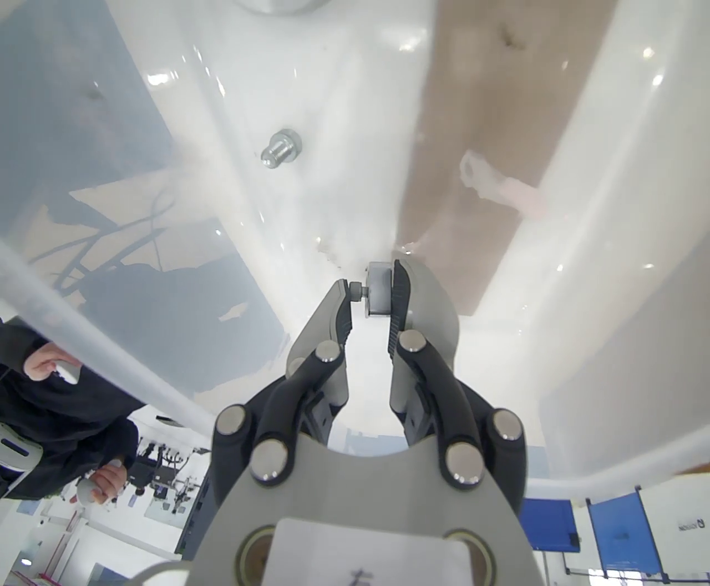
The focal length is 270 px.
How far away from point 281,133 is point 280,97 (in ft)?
0.04

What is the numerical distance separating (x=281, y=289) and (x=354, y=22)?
15.2 centimetres

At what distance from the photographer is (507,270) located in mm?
158

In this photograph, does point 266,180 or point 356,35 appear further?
point 266,180

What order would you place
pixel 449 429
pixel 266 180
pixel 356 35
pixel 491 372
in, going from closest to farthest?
pixel 449 429, pixel 356 35, pixel 266 180, pixel 491 372

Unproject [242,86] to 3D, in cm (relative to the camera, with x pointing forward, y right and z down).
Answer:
(10.3, -4.9, -7.9)

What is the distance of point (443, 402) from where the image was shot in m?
0.07

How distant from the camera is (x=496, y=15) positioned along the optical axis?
0.08 meters

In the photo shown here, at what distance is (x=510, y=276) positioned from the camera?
162 mm

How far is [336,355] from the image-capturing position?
0.09m

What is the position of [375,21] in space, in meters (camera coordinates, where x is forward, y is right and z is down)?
(0.086, 0.004, -0.089)

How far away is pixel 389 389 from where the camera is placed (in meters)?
0.30

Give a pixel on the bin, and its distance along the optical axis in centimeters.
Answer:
(620, 195), 11.9 centimeters

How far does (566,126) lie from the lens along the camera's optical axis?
103 mm

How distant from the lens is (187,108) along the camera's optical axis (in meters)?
0.11

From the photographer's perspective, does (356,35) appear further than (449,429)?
Yes

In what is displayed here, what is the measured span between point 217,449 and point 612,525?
5537mm

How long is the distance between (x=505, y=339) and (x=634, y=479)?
0.11 meters
